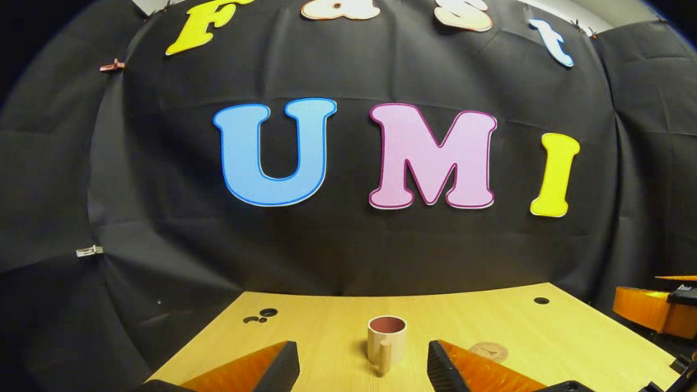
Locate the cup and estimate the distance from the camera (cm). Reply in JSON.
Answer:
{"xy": [386, 342], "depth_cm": 37.9}

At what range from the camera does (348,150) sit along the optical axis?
2.217 feet

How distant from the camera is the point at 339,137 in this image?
671mm

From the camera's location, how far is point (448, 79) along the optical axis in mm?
635

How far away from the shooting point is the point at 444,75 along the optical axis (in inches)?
24.96

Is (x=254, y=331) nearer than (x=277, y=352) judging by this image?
No

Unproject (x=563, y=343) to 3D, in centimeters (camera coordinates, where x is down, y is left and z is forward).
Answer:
(36.9, -50.1, 36.5)

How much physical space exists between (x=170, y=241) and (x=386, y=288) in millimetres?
706

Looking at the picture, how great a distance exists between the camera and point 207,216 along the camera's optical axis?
0.705 metres

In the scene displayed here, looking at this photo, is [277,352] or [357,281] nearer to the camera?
[277,352]

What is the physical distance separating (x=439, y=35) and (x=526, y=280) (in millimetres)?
955

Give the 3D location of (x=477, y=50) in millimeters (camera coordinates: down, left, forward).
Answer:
(-516, -369, 614)

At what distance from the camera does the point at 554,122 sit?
0.628 meters

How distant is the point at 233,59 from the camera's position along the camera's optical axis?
0.633 meters

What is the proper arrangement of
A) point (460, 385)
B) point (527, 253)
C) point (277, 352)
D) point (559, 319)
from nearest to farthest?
point (460, 385) → point (277, 352) → point (559, 319) → point (527, 253)

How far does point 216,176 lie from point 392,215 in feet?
1.680

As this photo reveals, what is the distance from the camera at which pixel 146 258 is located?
625mm

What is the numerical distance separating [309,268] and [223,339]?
0.350m
